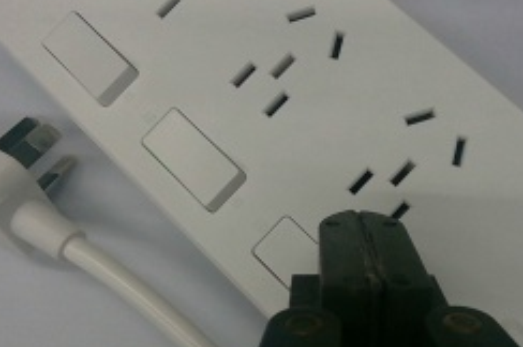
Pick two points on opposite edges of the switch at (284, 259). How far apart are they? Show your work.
Physical size ≈ 1.3 cm
Edge pixels: (271, 273), (307, 236)
Apparent size = √((307 - 271)² + (273 - 236)²) = 52 px
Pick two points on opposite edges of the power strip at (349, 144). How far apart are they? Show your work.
Physical size ≈ 8.4 cm
Edge pixels: (234, 281), (438, 41)
Apparent size = √((438 - 234)² + (281 - 41)²) = 315 px
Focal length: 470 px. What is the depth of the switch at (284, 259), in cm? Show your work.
Depth = focal length · physical size / apparent size = 470 · 1.3 / 52 = 11.8 cm
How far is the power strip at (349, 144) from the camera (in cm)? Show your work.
Depth = focal length · physical size / apparent size = 470 · 8.4 / 315 = 12.5 cm
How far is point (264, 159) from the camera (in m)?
0.12
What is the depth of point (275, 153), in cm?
12.4
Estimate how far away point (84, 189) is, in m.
0.15
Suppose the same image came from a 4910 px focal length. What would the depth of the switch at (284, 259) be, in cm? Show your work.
Depth = focal length · physical size / apparent size = 4910 · 1.3 / 52 = 122.8 cm
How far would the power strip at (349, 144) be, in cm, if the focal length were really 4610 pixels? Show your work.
Depth = focal length · physical size / apparent size = 4610 · 8.4 / 315 = 122.9 cm
